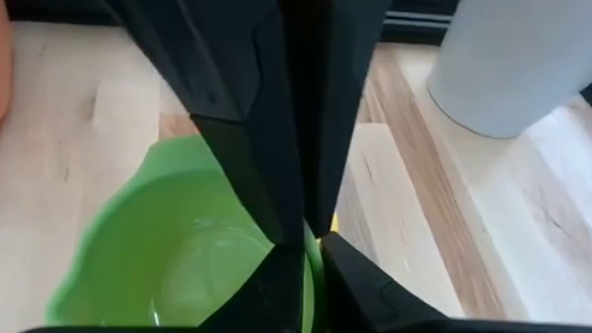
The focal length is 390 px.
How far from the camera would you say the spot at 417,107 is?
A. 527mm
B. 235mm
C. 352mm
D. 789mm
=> C
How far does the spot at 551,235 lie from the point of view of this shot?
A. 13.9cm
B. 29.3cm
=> B
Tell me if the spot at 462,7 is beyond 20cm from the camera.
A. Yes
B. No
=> A
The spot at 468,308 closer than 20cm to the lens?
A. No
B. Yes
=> A
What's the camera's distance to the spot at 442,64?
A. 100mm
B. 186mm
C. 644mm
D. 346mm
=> D
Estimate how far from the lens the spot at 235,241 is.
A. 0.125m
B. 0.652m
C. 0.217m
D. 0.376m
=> A
